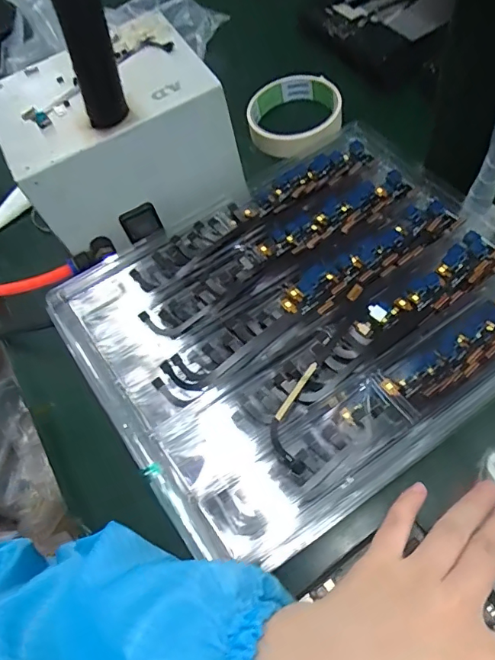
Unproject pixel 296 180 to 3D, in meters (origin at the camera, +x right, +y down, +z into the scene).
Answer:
(0.037, -0.109, 0.362)

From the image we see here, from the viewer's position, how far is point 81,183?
1.137 ft

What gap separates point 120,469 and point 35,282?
249 mm

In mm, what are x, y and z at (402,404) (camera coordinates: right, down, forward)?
(89, 43, 262)

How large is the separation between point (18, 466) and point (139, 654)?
675 millimetres

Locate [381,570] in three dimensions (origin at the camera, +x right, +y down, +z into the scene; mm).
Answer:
(62, 111, 203)

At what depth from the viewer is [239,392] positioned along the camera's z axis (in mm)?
279

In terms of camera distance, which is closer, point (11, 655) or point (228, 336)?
point (11, 655)

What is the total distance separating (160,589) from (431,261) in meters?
0.250

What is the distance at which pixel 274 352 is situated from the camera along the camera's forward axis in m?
0.284

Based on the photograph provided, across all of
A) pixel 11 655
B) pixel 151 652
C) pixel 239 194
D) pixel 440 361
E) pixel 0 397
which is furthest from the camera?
pixel 0 397

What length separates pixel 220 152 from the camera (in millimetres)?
373

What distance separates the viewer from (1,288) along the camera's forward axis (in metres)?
0.404

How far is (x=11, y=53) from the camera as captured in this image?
1.907 feet

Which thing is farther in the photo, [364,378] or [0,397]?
[0,397]

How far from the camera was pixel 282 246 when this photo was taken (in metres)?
0.328

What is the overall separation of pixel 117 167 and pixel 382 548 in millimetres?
295

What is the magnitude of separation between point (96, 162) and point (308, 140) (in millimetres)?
203

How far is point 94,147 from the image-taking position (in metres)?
0.337

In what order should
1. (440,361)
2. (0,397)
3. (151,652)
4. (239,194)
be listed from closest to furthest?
(151,652), (440,361), (239,194), (0,397)

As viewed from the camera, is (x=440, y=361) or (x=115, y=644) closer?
(x=115, y=644)

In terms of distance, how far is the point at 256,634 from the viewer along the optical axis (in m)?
0.176

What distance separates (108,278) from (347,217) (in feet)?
0.562
